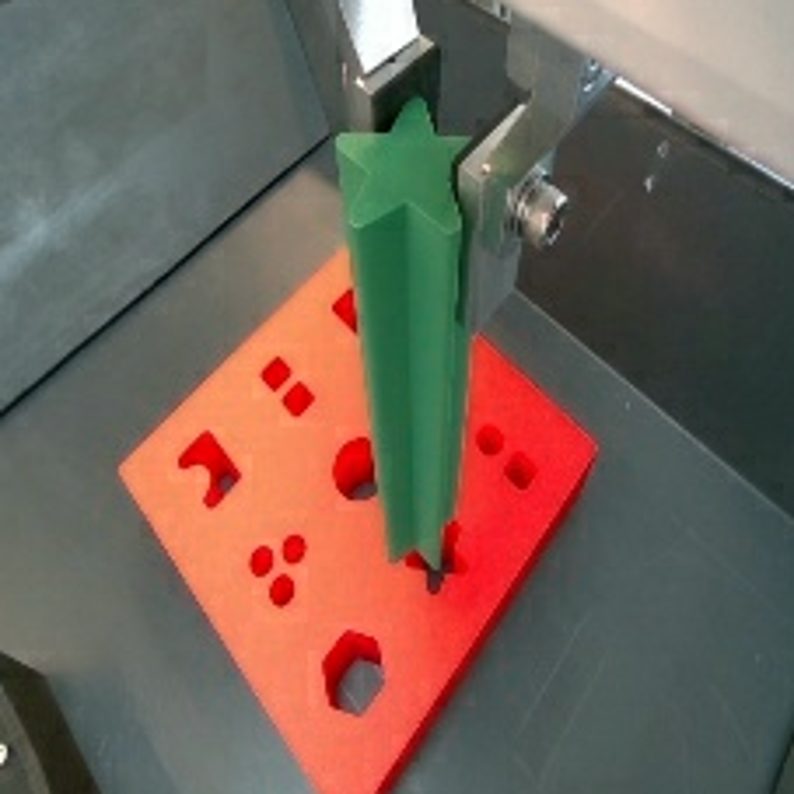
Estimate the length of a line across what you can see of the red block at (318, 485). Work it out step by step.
True size: about 23.0 cm
Opposite edges: (210, 376), (477, 644)
Apparent size = sqrt((477 - 210)^2 + (644 - 376)^2) = 378 px
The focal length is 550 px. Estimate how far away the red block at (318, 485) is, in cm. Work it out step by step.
Distance from the camera = focal length * true size / apparent size = 550 * 23.0 / 378 = 33.5 cm
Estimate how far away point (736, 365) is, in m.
0.371
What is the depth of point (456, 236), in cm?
11.7
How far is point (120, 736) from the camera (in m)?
0.339
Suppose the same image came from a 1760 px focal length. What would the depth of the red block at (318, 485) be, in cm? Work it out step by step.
Distance from the camera = focal length * true size / apparent size = 1760 * 23.0 / 378 = 107.1 cm
